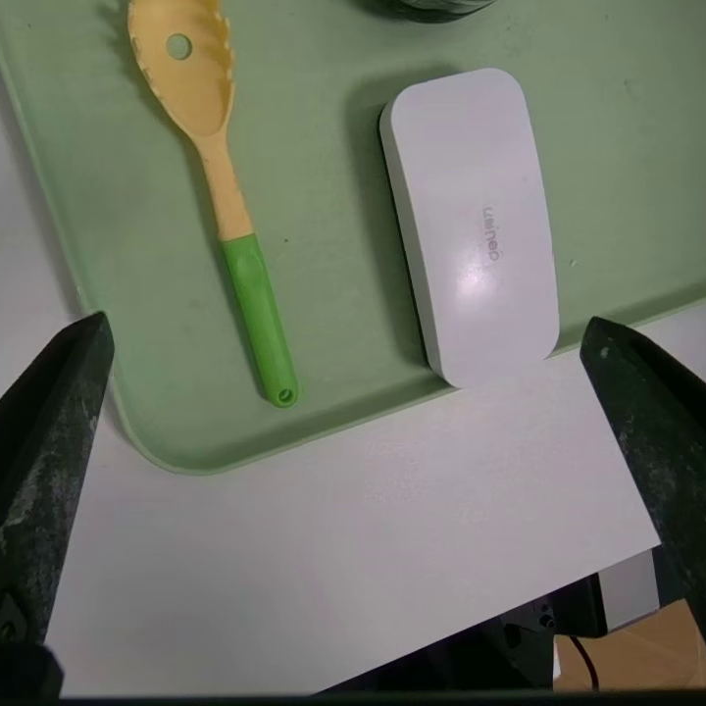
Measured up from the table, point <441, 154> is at 3.1 cm.
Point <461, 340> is 3.1 cm above the table.
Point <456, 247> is 3.4 cm above the table.
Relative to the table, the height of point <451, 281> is 3.3 cm.
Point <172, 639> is 0.0 cm above the table.
